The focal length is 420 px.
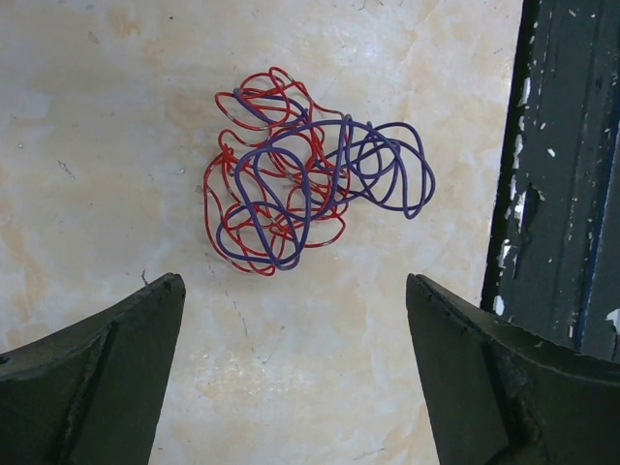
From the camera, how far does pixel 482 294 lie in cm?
25.3

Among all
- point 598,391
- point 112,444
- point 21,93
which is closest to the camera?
point 598,391

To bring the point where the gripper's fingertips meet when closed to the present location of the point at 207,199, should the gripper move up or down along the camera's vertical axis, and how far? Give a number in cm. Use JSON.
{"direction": "up", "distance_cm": 3.6}

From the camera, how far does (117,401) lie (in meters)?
0.09

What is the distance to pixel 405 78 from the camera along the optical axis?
0.23m

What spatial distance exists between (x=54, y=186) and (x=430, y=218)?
194mm

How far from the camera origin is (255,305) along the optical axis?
221mm

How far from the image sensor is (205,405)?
0.22 m

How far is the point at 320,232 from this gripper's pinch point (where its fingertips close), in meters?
0.08

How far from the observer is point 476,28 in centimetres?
23.1

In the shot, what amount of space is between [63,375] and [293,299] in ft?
0.52

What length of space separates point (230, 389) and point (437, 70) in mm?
206

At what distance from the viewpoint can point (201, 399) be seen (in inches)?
8.65

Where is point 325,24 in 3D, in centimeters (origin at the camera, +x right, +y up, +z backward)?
(0.7, 10.5, -21.2)

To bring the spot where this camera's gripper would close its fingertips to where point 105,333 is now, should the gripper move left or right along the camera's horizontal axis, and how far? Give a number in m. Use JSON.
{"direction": "left", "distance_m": 0.040}

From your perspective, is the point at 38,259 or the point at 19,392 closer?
the point at 19,392

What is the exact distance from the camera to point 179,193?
20.5cm

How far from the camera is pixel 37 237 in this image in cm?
19.2

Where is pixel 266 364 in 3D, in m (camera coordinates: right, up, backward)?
(-0.024, -0.072, -0.226)

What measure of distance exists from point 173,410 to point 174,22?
0.20 meters

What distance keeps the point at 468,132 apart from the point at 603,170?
0.304 ft

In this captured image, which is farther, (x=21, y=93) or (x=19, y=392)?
(x=21, y=93)

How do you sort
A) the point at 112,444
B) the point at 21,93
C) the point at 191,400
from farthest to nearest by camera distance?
the point at 191,400 > the point at 21,93 > the point at 112,444

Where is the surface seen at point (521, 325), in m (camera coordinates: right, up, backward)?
(0.129, -0.057, -0.260)

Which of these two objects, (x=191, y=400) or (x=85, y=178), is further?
(x=191, y=400)

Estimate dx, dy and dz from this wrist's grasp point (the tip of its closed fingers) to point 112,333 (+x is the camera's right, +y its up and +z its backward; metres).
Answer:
(-0.038, -0.003, 0.057)

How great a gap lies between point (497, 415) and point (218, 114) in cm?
17.4
